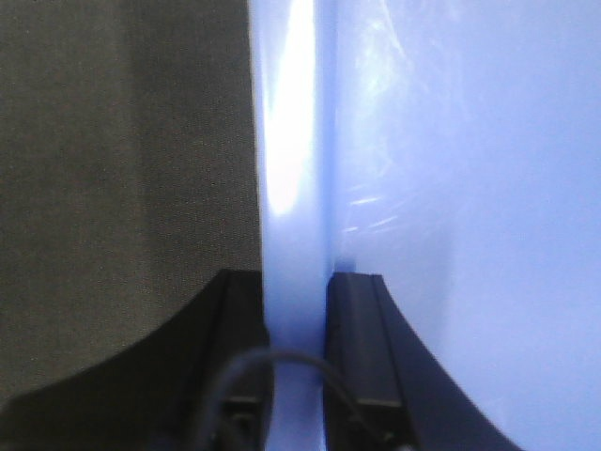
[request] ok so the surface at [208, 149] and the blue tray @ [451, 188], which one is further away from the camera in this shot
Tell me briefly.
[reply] I think the surface at [208, 149].
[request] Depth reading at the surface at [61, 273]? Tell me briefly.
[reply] 298 mm or so.
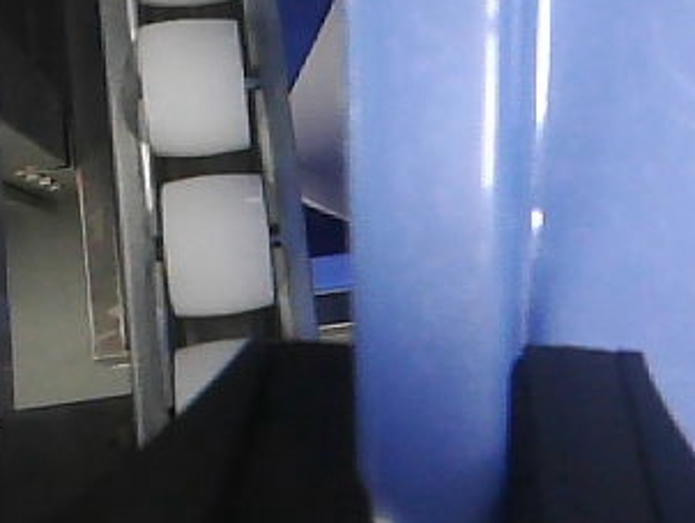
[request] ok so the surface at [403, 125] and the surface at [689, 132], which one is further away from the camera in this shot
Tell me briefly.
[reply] I think the surface at [689, 132].
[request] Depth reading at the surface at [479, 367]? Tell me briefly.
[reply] 96 mm or so.
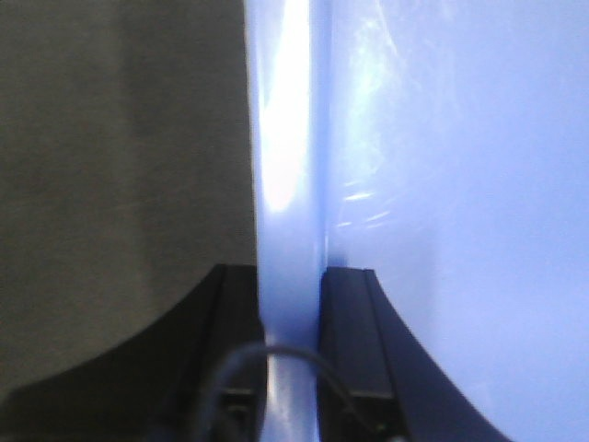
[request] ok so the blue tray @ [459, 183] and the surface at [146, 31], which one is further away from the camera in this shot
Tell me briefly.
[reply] I think the surface at [146, 31].
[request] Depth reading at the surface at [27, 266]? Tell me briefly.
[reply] 317 mm or so.
